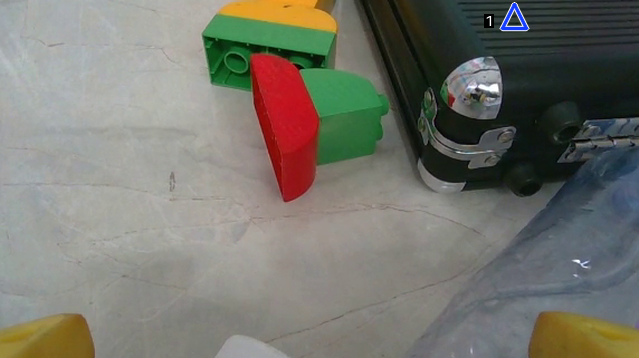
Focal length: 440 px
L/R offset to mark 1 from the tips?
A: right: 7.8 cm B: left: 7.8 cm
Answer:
A
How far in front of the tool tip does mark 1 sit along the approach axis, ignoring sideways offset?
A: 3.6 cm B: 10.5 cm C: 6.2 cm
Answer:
B
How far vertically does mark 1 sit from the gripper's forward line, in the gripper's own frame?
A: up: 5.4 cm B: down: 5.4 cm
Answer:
A
